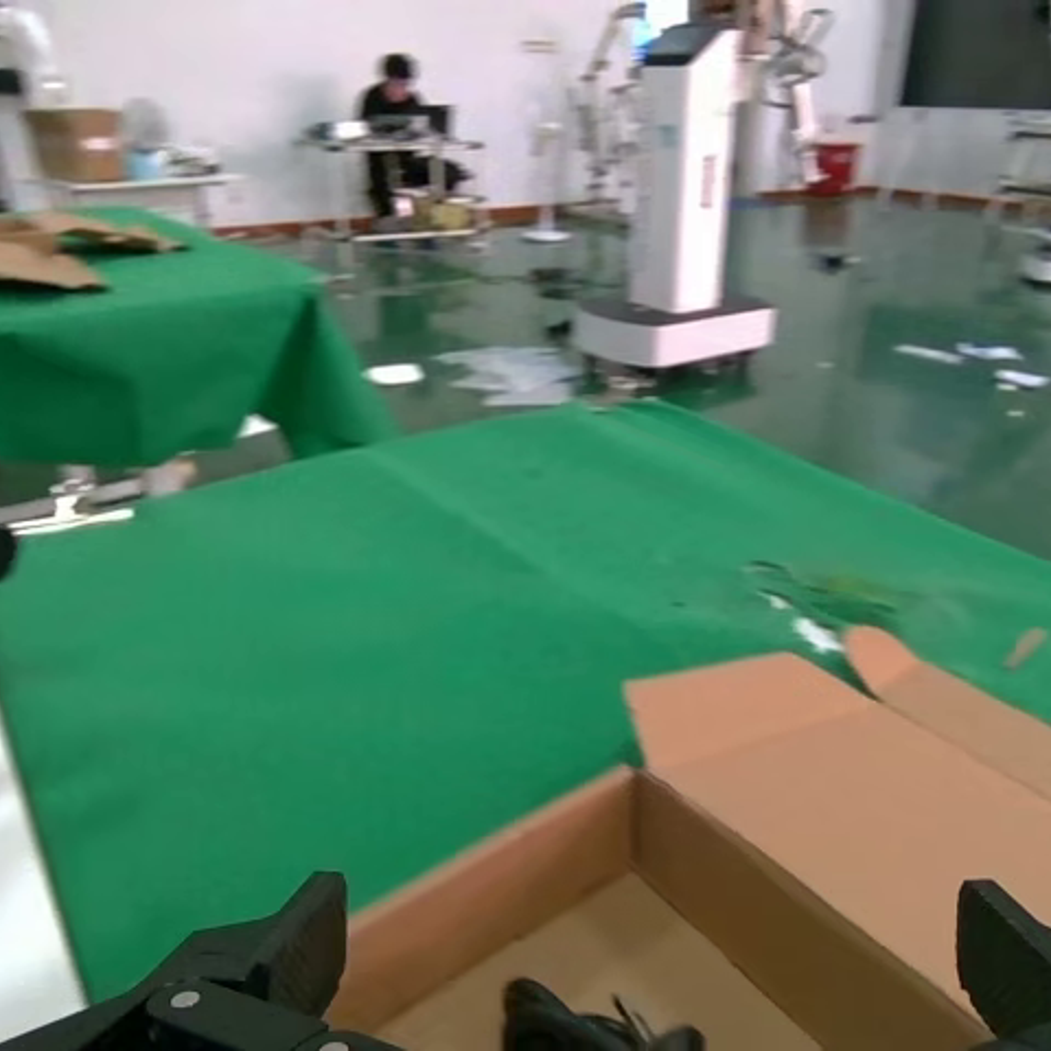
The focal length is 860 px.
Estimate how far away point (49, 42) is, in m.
4.097
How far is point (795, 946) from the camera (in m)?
0.290
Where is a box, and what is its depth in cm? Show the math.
Location: (77, 143)
Opposite edges: (74, 110), (78, 182)
Apparent size = sqrt((78 - 74)^2 + (182 - 110)^2) = 72 px
Physical size ≈ 28.4 cm
Distance = focal length * physical size / apparent size = 860 * 28.4 / 72 = 339.2 cm
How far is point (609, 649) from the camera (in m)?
0.489
